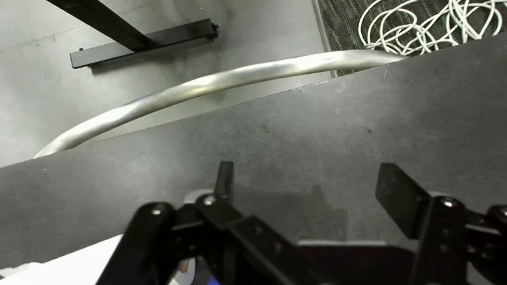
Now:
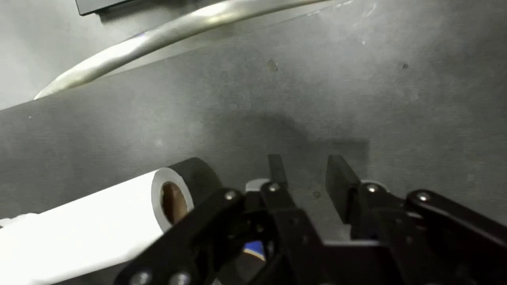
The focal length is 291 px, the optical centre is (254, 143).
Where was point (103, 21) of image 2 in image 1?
[94, 73]
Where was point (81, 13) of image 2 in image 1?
[73, 66]
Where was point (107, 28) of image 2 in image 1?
[98, 80]
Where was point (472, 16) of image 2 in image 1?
[416, 96]
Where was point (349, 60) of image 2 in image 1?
[326, 126]
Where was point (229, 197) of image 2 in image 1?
on the gripper
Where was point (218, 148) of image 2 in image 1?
hidden
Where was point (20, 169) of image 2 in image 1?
[28, 218]
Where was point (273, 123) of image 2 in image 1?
[265, 176]
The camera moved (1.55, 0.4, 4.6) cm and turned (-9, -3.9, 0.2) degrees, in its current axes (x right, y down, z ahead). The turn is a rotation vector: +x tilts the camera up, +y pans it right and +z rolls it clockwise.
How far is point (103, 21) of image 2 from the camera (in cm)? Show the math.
Match in image 1: (94, 73)
Lens distortion: small
Without the rotation = (94, 73) rotated by (9, 3.9, -0.2) degrees = (111, 26)
Parallax in x = 111 - 103 = 8 px, too small to triangulate
Estimated depth ~ 118.0 cm
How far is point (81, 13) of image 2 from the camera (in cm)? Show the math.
Match in image 1: (73, 66)
Lens distortion: small
Without the rotation = (73, 66) rotated by (9, 3.9, -0.2) degrees = (90, 19)
Parallax in x = 90 - 81 = 9 px, too small to triangulate
Estimated depth ~ 110.5 cm
